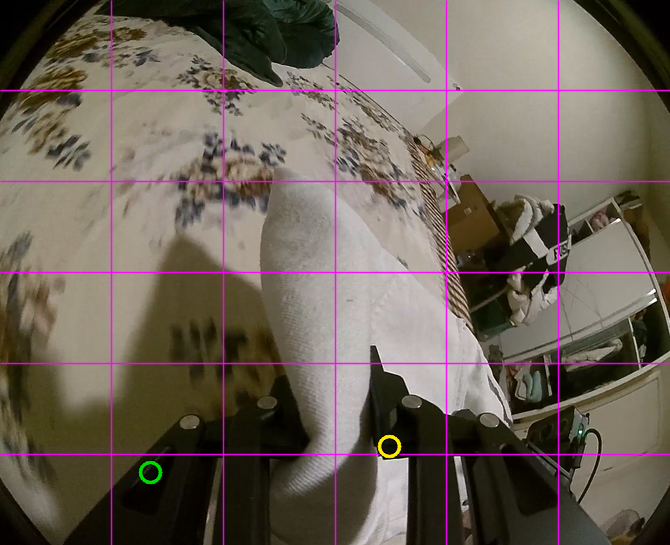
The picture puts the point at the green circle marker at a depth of 0.04 metres.
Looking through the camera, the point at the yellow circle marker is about 0.07 metres away.
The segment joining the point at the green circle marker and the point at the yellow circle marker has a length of 0.08 metres.
